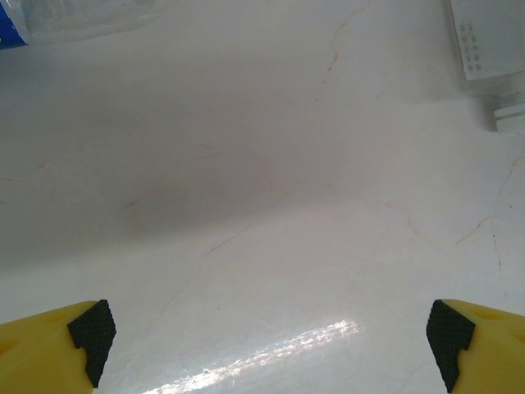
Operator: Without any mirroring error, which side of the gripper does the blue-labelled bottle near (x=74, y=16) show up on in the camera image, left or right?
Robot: left
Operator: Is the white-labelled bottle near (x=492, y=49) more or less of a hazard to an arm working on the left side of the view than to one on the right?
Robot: less
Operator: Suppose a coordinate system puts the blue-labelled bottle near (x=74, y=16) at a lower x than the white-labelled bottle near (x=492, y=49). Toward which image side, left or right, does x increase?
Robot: right
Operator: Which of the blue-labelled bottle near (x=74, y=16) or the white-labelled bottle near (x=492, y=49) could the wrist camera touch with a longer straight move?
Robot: the white-labelled bottle
